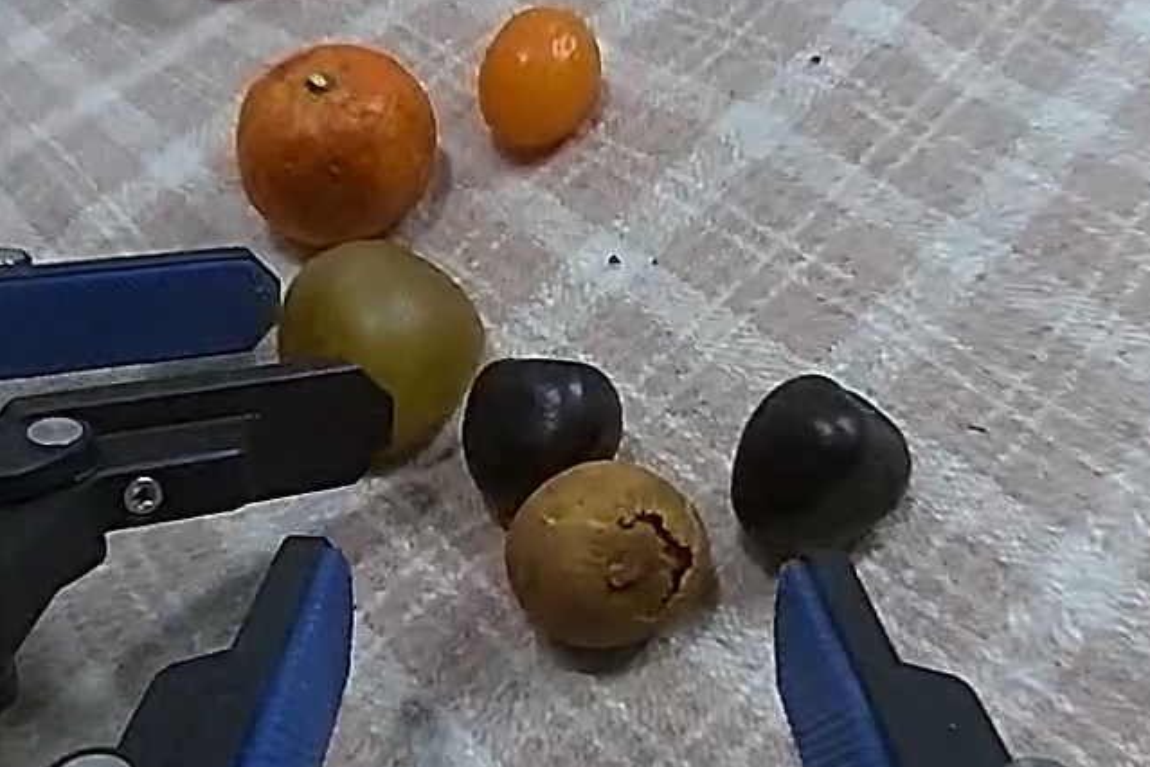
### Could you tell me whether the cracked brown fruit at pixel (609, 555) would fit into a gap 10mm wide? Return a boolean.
False

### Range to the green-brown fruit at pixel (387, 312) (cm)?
~16.5cm

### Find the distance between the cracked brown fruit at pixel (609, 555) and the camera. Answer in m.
~0.138m

